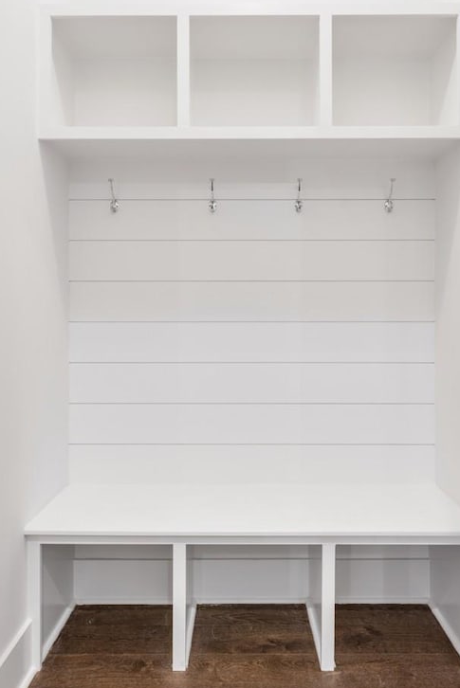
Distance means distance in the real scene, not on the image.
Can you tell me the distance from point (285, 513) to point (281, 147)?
4.36 feet

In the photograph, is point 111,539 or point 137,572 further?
point 137,572

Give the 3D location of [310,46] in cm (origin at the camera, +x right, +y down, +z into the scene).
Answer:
(31, -116, 237)

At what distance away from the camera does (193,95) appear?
98.9 inches

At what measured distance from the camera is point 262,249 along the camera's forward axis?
8.51ft

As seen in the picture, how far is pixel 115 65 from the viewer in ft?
8.29

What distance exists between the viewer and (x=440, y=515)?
2.25 metres

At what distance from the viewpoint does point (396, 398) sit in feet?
8.60

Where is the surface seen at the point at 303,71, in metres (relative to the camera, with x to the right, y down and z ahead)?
(0.30, -1.11, 2.49)

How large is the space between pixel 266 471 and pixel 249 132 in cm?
136

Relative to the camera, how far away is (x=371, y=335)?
261 cm

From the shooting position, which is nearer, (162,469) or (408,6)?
(408,6)

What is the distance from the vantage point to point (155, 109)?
2530 millimetres

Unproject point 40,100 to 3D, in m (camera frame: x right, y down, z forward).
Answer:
(-0.66, -0.85, 2.15)

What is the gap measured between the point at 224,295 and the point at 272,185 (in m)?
0.50

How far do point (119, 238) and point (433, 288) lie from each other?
1328 mm

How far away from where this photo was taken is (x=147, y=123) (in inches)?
99.8

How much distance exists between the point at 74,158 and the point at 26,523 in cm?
138

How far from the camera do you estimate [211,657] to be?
2.26 meters

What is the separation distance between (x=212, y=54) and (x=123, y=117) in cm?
44
